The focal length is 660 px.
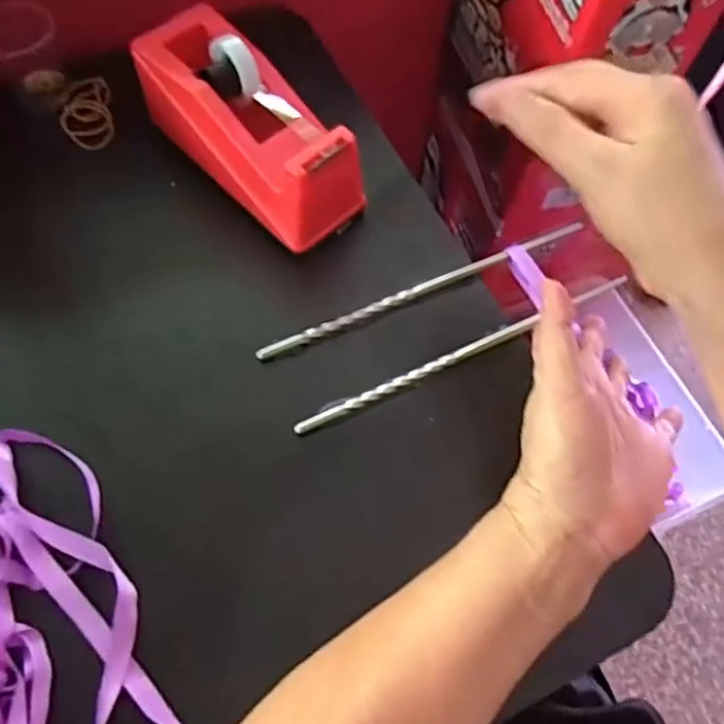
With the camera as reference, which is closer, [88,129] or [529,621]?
[529,621]

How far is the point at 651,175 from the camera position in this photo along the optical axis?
0.259m

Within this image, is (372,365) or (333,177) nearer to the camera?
(333,177)

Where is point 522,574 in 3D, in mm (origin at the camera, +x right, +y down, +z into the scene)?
(68, 90, 284)

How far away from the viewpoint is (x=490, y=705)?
0.908ft

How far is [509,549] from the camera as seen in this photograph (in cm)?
29.0

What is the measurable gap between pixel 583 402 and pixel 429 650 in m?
0.129

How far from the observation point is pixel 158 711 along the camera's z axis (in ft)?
0.975

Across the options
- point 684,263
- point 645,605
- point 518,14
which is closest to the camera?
point 684,263

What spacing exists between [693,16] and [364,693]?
47.0cm

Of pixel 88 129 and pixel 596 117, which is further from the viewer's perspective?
pixel 88 129

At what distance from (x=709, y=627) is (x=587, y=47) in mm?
973

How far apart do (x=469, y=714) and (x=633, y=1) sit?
43.1cm

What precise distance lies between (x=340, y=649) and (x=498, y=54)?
49.6 centimetres

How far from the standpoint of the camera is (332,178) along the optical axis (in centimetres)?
37.6

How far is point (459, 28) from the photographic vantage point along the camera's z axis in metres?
0.629

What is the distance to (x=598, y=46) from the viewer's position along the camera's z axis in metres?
0.454

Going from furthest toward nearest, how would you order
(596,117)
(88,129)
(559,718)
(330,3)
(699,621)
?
(699,621), (330,3), (88,129), (559,718), (596,117)

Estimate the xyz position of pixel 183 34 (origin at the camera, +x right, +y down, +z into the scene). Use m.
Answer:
(-0.110, -0.201, 0.404)

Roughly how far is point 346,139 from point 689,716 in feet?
3.473

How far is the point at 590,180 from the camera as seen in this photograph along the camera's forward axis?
0.274 meters

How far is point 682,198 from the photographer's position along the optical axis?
0.257m

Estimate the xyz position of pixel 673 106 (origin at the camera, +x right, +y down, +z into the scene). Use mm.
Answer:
(123, -101, 262)
